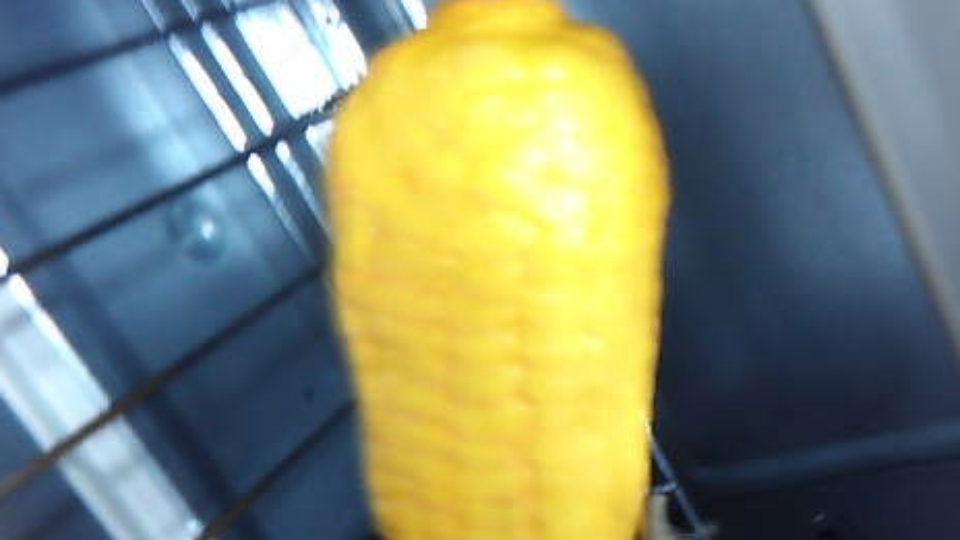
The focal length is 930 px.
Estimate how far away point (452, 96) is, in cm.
9.1
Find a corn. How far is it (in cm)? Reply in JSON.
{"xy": [503, 379], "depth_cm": 9.8}
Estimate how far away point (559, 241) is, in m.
0.09
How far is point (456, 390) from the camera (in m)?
0.10
